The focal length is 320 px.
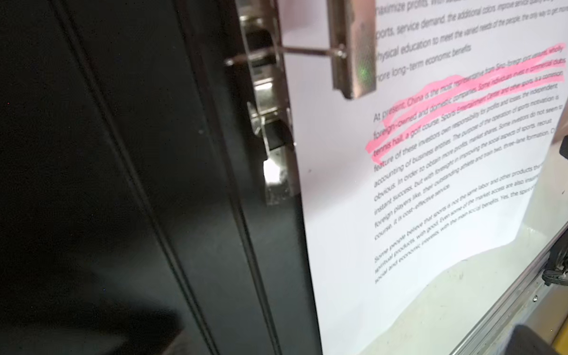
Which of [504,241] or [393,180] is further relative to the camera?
[504,241]

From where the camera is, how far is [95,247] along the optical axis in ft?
0.28

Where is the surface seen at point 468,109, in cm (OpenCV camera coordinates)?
(8.9, -3.1, 13.9)

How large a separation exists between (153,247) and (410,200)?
0.11m

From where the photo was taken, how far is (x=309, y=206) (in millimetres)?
111

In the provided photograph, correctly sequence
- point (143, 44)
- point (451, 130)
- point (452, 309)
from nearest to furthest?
point (143, 44) → point (451, 130) → point (452, 309)

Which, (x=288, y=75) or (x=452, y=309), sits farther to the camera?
(x=452, y=309)

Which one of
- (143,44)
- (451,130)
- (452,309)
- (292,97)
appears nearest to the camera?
(143,44)

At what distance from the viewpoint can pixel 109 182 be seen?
0.261ft

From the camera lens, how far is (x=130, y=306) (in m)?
0.09

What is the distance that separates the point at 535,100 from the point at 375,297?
0.484 ft

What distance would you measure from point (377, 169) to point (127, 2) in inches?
3.56

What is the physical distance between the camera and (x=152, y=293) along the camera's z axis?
0.314 feet

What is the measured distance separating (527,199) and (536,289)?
0.719 ft

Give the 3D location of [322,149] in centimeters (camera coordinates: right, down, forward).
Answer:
(1.4, -0.9, 10.5)

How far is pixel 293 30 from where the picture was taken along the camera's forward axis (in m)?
0.08

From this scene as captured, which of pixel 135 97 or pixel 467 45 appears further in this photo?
pixel 467 45

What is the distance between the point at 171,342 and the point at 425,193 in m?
0.12

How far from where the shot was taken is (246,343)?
0.401 feet

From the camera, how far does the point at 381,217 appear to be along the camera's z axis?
0.444 ft

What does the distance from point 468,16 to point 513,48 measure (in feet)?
0.15

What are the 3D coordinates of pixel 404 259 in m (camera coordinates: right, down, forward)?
(0.065, 0.040, 0.160)

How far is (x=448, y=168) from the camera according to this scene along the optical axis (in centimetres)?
14.9
